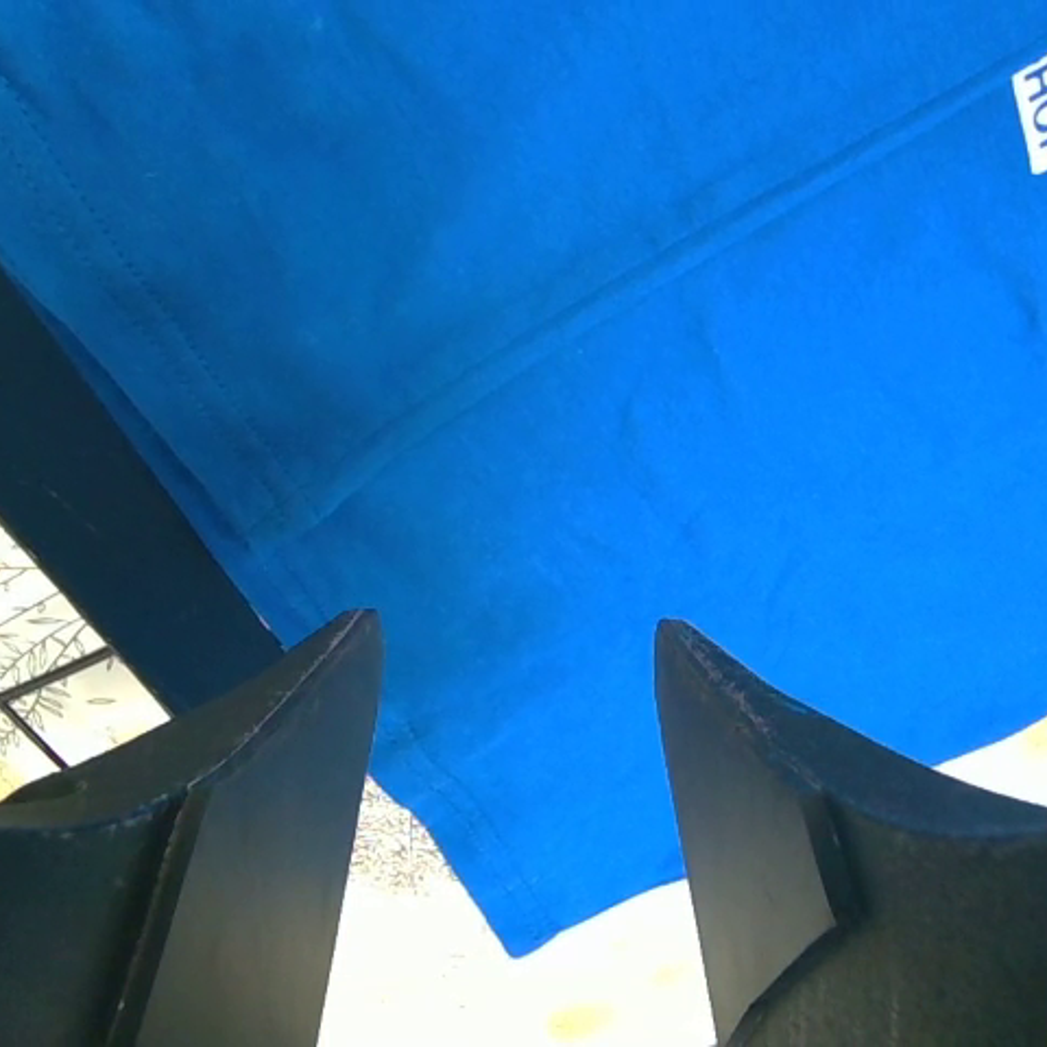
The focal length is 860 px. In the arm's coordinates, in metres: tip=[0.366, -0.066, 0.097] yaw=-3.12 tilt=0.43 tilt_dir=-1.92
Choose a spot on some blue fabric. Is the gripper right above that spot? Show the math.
Blue fabric: pixel (526, 328)
Where the gripper would land: (466, 459)
Error right in the picture ≈ 0.016 m
Error up in the picture ≈ 0.034 m
Picture right, in the arm's axes = (cos(yaw), sin(yaw)) = (cos(-3.12), sin(-3.12)) = (-1.000, -0.022)
Picture up, in the arm's axes = (-sin(yaw), cos(yaw)) = (0.022, -1.000)
Move = error right × picture right + error up × picture up = 0.016 × (-1.000, -0.022) + 0.034 × (0.022, -1.000) = (-0.015, -0.034) m
Target = tip + move = (0.366, -0.066) + (-0.015, -0.034) = (0.351, -0.100) m
Length of the move = √((-0.015)² + (-0.034)²) = 0.037 m
Lined up (within 0.02 m)? 0.037 ≥ 0.02, so no
